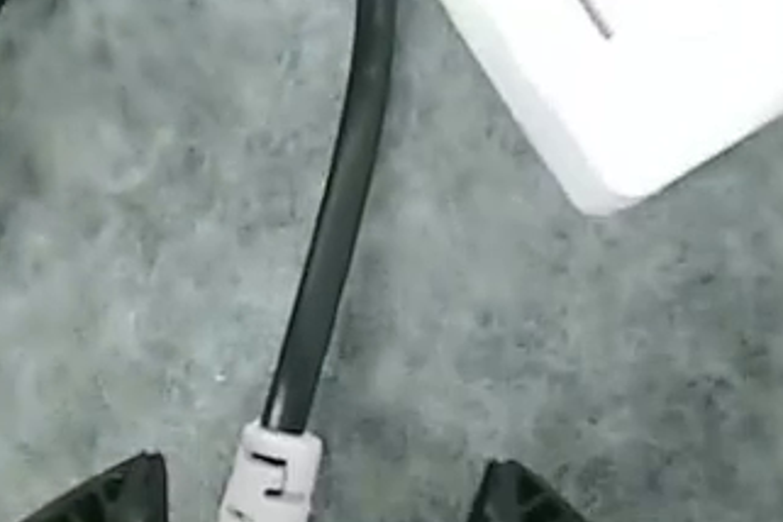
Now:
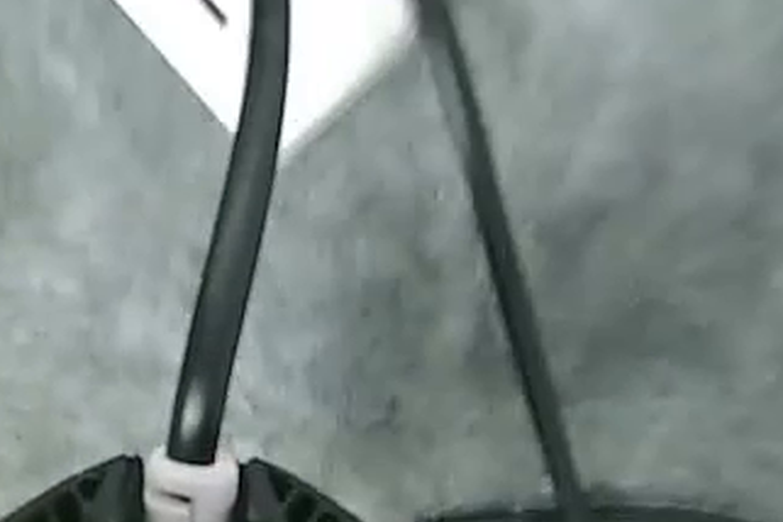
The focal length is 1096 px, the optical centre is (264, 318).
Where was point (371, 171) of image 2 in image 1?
[711, 250]
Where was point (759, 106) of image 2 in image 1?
out of view
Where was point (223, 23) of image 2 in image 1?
[607, 34]
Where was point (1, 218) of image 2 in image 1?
[255, 226]
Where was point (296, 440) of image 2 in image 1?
out of view
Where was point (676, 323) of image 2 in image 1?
out of view
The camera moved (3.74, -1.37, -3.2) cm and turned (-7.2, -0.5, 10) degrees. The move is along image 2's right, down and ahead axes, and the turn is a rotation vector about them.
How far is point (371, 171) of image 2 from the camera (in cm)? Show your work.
Same point in image 1: (711, 250)
Lens distortion: small
With the camera's turn undone = (711, 250) rotated by (7.2, 0.5, -10) degrees = (700, 30)
Disparity in x = 700 - 371 = 329 px
Pixels from centre = 700 - 264 = 436 px
Depth = (focal length × move right - pixels from centre × move ahead) / disparity = (1096 × 3.74 - 436 × (-3.2)) / 329 = (4099.04 - (-1395.2)) / 329 = 5494.24 / 329 = 16.7 cm
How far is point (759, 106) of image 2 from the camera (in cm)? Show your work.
Same point in image 1: out of view, so can't triangulate
Estimated depth ≈ 16.8 cm
